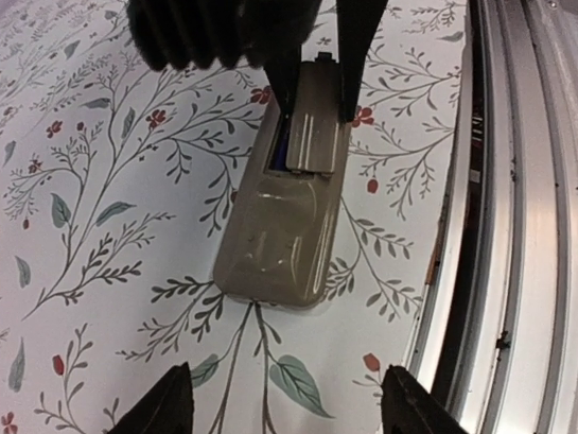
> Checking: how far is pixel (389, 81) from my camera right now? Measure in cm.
21.7 centimeters.
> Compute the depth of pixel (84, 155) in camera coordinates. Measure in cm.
21.8 centimeters.
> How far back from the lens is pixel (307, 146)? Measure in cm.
16.1 centimeters.
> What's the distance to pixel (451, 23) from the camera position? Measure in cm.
24.6 centimeters.
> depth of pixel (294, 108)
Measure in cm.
16.2 centimeters.
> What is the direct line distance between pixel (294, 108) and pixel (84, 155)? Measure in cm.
15.3 centimeters.
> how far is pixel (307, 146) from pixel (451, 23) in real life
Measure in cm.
19.5 centimeters.
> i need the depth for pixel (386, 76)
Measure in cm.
22.0 centimeters.
